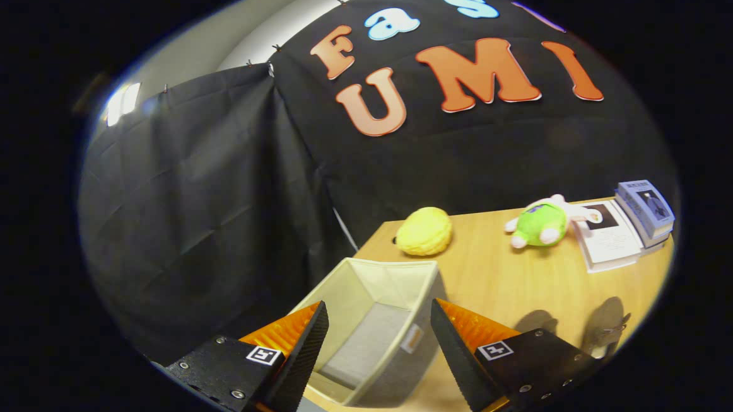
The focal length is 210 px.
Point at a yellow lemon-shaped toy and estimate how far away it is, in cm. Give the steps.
Location: (424, 232)
Endpoints: (397, 231), (451, 231)
Size in pixels = 451 - 397 = 54 px
Actual size ≈ 15.0 cm
Distance = focal length · actual size / size in pixels = 210 · 15.0 / 54 = 58.3 cm
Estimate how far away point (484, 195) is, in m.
0.697
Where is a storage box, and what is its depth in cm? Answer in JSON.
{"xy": [379, 352], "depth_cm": 32.6}
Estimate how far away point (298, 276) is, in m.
0.901
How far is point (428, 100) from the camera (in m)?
0.614
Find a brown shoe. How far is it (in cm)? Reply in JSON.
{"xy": [525, 327], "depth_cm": 24.5}
